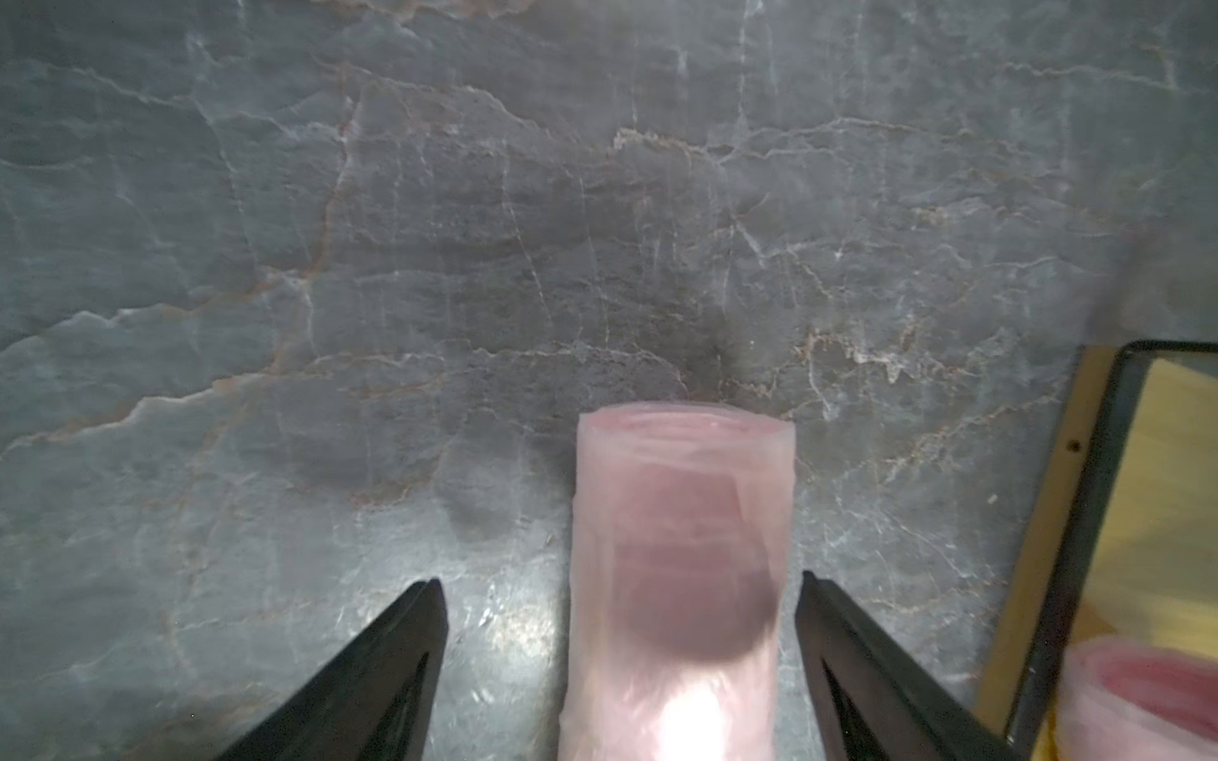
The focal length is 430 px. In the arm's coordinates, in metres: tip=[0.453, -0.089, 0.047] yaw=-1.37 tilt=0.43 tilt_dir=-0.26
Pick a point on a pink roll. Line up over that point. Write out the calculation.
Pink roll: at (679, 539)
Spot straight below the gripper: (615, 609)
Error right in the image: about 0.012 m
Error up in the image: about 0.019 m
Image right, in the arm's axes = (cos(yaw), sin(yaw)) = (cos(-1.37), sin(-1.37)) = (0.199, -0.980)
Image up, in the arm's axes = (-sin(yaw), cos(yaw)) = (0.980, 0.199)
Move = error right * image right + error up * image up = 0.012 * (0.199, -0.980) + 0.019 * (0.980, 0.199) = (0.021, -0.008) m
Goal = tip + move = (0.453, -0.089) + (0.021, -0.008) = (0.474, -0.097) m
Length of the move = sqrt(0.021^2 + (-0.008)^2) = 0.022 m
Already lined up (within 0.02 m)? 0.022 >= 0.02, so no
